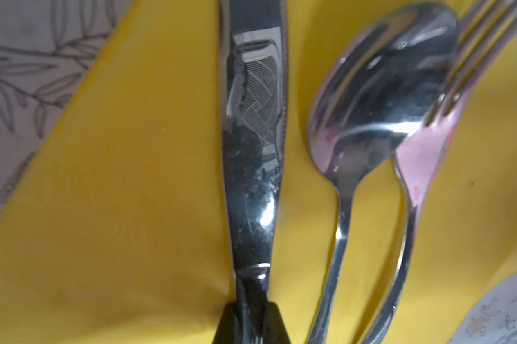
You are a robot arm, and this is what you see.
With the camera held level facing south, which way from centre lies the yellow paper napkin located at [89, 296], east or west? east
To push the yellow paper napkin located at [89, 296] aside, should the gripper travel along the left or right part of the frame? left
